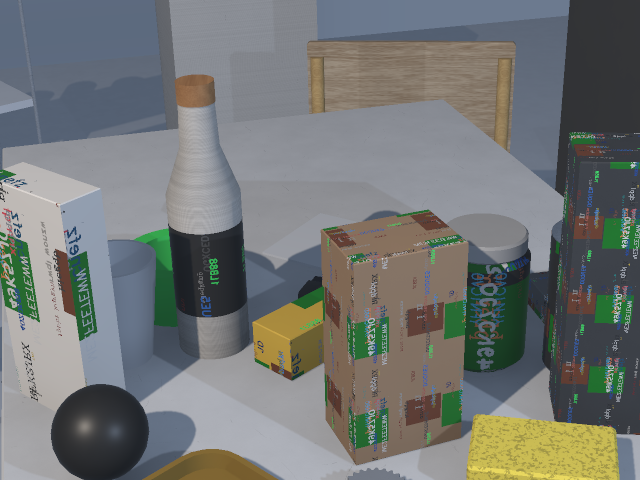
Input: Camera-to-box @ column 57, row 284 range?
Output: 747 millimeters.
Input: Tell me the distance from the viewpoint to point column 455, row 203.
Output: I'd say 1156 millimeters.
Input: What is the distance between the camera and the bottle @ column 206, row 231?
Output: Roughly 828 millimeters.
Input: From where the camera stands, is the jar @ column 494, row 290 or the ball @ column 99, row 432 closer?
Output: That would be the ball.
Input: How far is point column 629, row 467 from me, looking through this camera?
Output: Roughly 737 millimeters.
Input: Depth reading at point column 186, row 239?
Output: About 834 millimeters from the camera.
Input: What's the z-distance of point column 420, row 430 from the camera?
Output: Approximately 754 millimeters.
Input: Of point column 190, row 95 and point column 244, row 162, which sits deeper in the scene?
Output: The farther one is point column 244, row 162.
